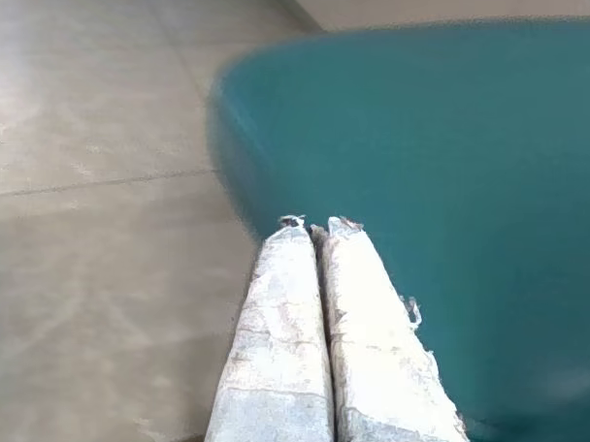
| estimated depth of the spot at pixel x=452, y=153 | 35.0 centimeters. |
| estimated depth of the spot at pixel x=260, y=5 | 203.8 centimeters. |
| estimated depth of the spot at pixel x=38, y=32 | 170.0 centimeters. |
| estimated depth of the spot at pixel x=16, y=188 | 119.2 centimeters. |
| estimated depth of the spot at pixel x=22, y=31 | 169.6 centimeters. |
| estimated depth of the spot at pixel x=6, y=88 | 146.6 centimeters. |
